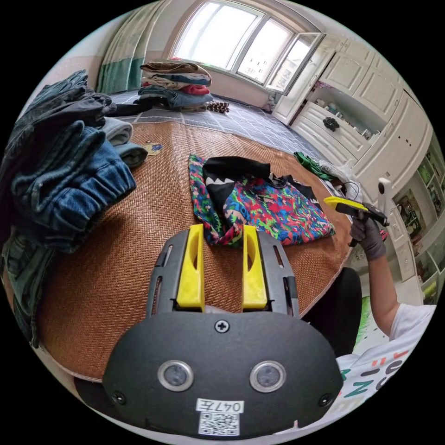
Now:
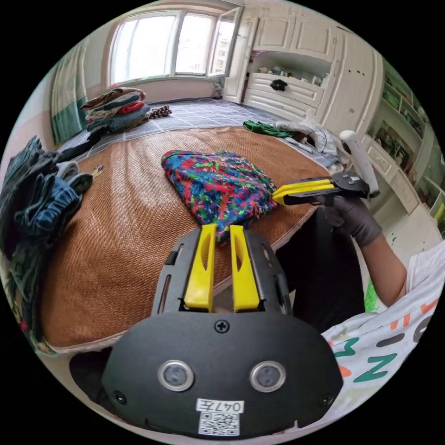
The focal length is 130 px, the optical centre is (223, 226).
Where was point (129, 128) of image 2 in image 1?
[186, 111]
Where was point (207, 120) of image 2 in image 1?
[262, 135]
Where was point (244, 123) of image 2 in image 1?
[296, 153]
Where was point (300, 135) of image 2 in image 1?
[337, 182]
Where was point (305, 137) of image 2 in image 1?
[341, 185]
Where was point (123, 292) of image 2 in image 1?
hidden
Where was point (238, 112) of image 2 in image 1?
[286, 135]
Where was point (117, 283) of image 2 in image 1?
hidden
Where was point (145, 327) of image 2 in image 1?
on the gripper
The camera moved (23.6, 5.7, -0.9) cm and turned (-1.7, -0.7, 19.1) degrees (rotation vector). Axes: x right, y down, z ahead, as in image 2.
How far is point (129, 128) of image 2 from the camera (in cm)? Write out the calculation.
In image 1: (186, 111)
Lens distortion: too large to triangulate
Depth by eye ~ 74.5 cm
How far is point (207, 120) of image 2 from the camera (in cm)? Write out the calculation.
In image 1: (262, 135)
Lens distortion: too large to triangulate
Depth by eye ~ 105.5 cm
